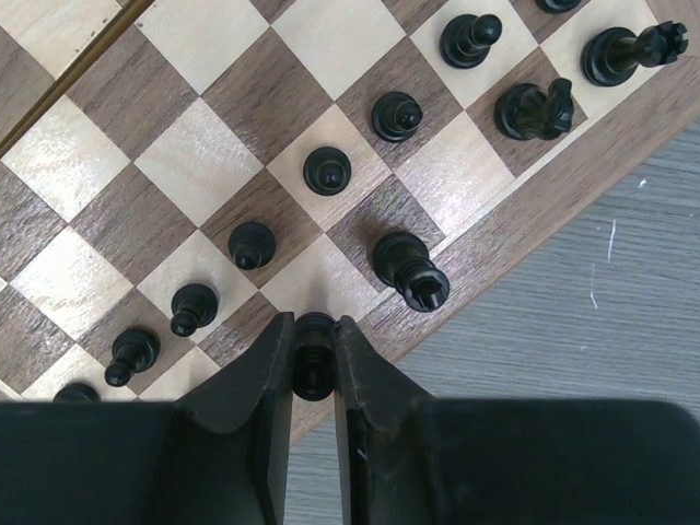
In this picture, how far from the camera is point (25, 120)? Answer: About 14.2 centimetres
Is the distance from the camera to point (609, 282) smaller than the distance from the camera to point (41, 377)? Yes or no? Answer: No
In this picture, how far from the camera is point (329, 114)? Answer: About 15.3 centimetres
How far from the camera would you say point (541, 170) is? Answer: About 16.6 centimetres
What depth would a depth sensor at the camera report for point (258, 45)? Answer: About 14.5 centimetres
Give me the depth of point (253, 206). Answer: About 15.7 centimetres
